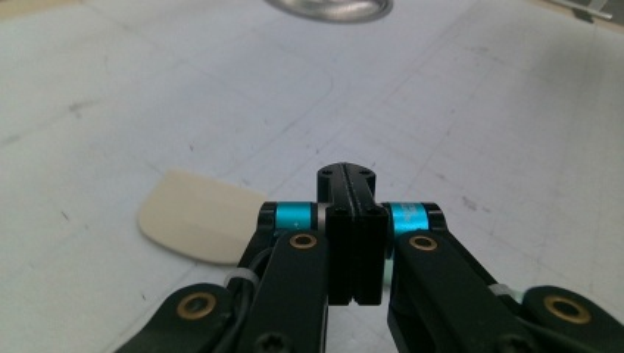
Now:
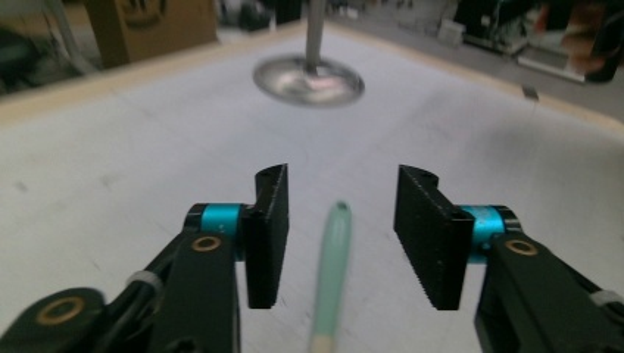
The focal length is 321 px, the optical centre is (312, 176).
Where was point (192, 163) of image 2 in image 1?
[186, 87]
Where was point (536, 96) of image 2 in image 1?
[589, 19]
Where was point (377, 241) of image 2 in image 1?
[430, 184]
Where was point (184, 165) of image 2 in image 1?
[177, 89]
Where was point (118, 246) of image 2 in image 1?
[94, 190]
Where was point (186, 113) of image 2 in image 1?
[175, 27]
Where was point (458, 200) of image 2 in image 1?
[521, 134]
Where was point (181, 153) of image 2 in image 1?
[172, 74]
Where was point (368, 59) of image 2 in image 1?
out of view
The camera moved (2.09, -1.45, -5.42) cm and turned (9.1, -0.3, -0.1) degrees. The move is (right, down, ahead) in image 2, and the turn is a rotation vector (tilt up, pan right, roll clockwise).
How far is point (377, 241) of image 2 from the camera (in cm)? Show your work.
Same point in image 1: (430, 184)
Lens distortion: small
Without the rotation = (430, 184) rotated by (-9.1, 0.3, 0.1) degrees = (434, 236)
Shift in x = 434 - 377 = 57 px
Pixels from centre = 434 - 312 = 122 px
Depth = (focal length * move right - pixels from centre * move ahead) / shift = (321 * 2.09 - 122 * (-5.42)) / 57 = (670.89 - (-661.24)) / 57 = 1332.13 / 57 = 23.4 cm
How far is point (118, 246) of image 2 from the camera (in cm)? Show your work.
Same point in image 1: (94, 190)
Lens distortion: small
Without the rotation = (94, 190) rotated by (-9.1, 0.3, 0.1) degrees = (92, 241)
Shift in x = 92 - 118 = -26 px
Pixels from centre = 92 - 312 = -220 px
Depth = (focal length * move right - pixels from centre * move ahead) / shift = (321 * 2.09 - (-220) * (-5.42)) / (-26) = (670.89 - 1192.4) / (-26) = -521.51 / (-26) = 20.1 cm
